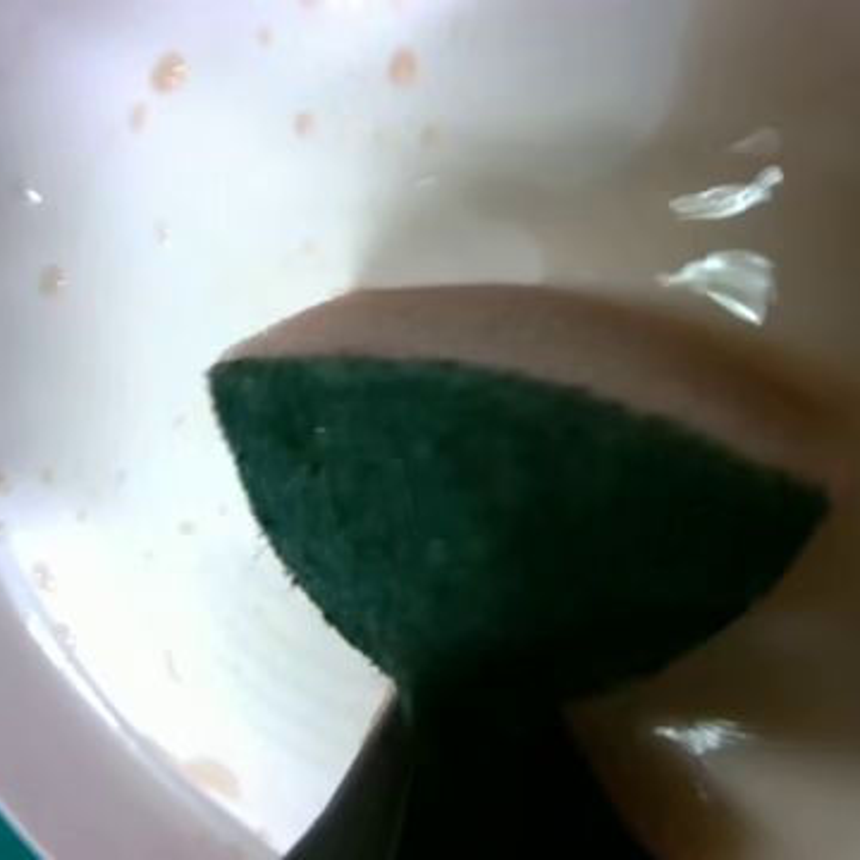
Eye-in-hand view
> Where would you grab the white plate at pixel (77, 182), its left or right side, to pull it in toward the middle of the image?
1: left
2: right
2
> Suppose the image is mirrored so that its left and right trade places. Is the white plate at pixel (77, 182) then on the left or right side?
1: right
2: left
1
